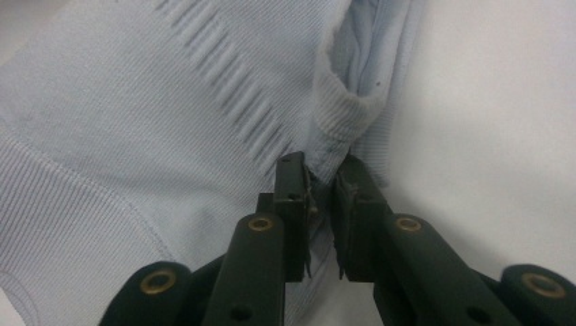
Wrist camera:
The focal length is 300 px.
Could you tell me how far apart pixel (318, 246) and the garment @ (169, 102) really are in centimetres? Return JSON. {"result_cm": 8.9}
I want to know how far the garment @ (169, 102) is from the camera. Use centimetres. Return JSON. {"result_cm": 13.1}
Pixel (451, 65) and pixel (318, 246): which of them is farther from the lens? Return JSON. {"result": "pixel (451, 65)"}
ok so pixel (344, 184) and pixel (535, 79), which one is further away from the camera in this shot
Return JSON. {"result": "pixel (535, 79)"}
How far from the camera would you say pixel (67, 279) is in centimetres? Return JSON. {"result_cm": 13.9}
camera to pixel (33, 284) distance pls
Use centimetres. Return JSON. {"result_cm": 14.2}
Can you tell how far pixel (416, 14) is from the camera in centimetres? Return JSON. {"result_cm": 13.2}
